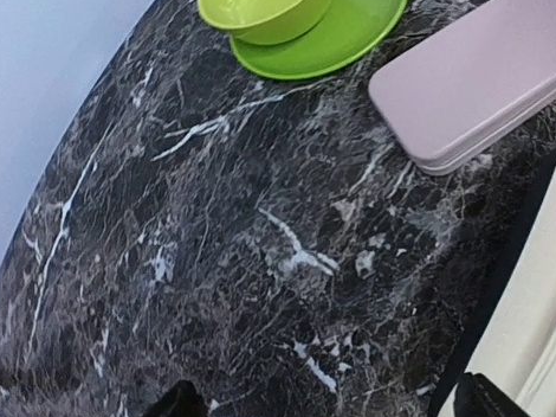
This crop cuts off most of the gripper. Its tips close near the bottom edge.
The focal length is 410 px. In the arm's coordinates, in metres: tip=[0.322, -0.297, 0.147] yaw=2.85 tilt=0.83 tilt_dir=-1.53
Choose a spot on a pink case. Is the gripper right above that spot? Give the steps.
Pink case: at (480, 76)
Spot straight below the gripper: (412, 359)
Error right in the picture ≈ 0.058 m
Error up in the picture ≈ 0.149 m
Picture right, in the arm's axes = (cos(yaw), sin(yaw)) = (cos(2.85), sin(2.85)) = (-0.958, 0.287)
Picture up, in the arm's axes = (-sin(yaw), cos(yaw)) = (-0.287, -0.958)
Move = error right × picture right + error up × picture up = 0.058 × (-0.958, 0.287) + 0.149 × (-0.287, -0.958) = (-0.098, -0.126) m
New position = tip + move = (0.322, -0.297) + (-0.098, -0.126) = (0.224, -0.423) m
Length of the move = √((-0.098)² + (-0.126)²) = 0.160 m
Lined up (within 0.02 m)? 0.160 ≥ 0.02, so no
